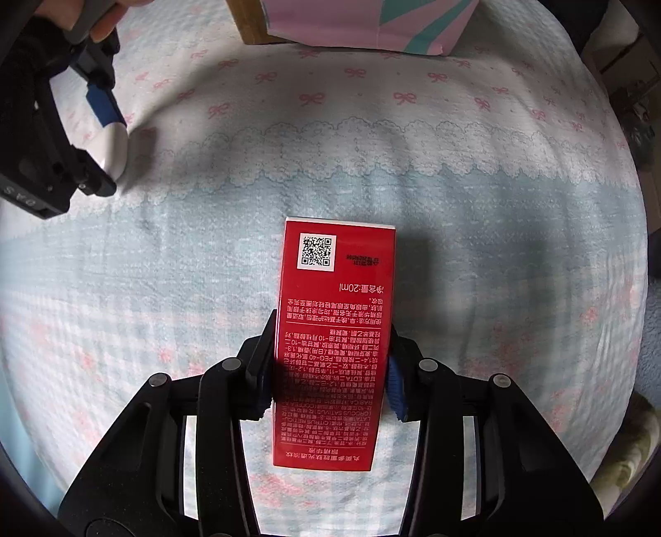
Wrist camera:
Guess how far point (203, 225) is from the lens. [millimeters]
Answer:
123
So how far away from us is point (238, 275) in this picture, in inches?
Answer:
4.7
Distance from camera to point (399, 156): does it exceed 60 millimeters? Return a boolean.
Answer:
True
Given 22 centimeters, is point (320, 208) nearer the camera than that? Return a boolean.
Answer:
True
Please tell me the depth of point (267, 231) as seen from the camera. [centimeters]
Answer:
12.3
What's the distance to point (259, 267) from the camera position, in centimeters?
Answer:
12.1
